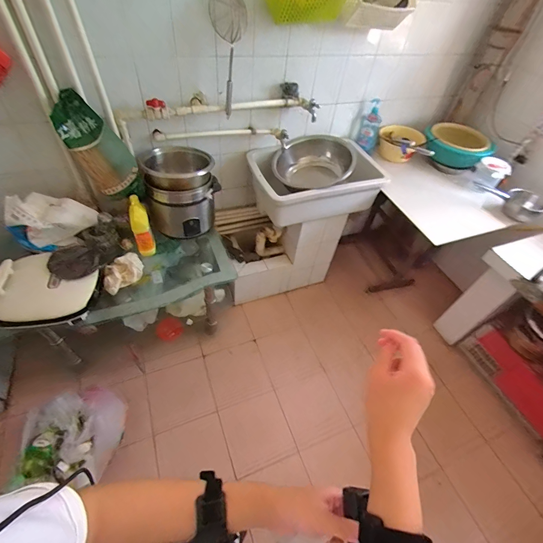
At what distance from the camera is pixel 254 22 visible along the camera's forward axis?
40.80 inches

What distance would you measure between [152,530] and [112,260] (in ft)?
3.17

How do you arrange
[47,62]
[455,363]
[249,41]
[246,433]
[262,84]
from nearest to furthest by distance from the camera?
[47,62], [249,41], [262,84], [246,433], [455,363]

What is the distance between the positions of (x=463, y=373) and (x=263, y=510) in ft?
5.33

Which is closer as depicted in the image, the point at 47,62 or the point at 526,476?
the point at 47,62

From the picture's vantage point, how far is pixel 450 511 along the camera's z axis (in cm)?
121.0

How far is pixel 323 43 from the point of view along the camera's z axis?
1.16m

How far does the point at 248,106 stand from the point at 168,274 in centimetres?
82.4

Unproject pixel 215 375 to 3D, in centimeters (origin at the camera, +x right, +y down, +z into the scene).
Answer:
(-27.6, 51.3, 145.6)

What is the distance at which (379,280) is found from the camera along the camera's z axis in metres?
1.91

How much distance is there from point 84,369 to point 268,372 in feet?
2.77

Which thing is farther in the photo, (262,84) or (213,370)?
(213,370)

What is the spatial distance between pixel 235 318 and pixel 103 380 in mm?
671

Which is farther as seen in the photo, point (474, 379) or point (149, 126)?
point (474, 379)

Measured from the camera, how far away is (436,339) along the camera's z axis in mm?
1700

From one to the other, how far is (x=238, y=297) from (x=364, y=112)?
44.88 inches

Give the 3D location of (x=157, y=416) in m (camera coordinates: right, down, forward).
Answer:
(-0.515, 0.654, 1.333)

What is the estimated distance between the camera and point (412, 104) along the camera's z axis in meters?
1.51

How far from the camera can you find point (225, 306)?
1568 mm

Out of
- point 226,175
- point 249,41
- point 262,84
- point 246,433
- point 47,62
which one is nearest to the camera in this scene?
point 47,62

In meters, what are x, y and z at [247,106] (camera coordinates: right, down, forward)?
(-0.099, -0.678, 1.212)

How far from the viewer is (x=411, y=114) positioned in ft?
5.10

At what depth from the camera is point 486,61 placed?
1.38 meters
